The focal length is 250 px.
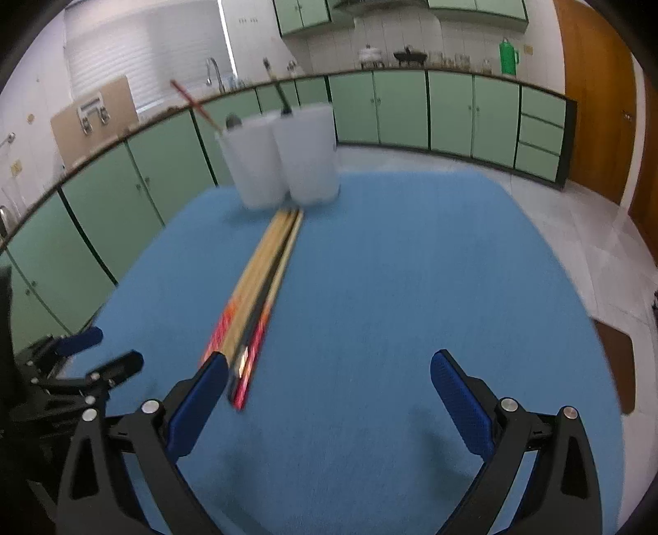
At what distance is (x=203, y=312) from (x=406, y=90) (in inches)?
85.48

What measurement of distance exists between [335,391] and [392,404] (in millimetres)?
37

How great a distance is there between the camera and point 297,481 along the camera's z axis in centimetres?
10.8

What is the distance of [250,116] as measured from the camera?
1.394 m

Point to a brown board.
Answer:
(615, 362)

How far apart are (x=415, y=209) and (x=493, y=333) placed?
7.10 inches

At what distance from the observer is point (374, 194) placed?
32.3cm

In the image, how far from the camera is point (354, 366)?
15.8cm

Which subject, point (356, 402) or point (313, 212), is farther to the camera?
point (313, 212)

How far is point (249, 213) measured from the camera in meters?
0.340

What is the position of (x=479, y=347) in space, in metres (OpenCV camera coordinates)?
(0.105, 0.047, 0.149)

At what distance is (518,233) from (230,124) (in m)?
0.395

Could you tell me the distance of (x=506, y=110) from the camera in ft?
3.838

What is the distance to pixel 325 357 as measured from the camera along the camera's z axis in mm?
166

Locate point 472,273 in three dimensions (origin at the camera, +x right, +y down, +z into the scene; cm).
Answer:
(12.7, -0.6, 19.8)

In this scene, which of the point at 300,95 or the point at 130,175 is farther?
the point at 300,95

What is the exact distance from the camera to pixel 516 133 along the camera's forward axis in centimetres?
124.3

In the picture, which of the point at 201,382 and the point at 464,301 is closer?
the point at 201,382
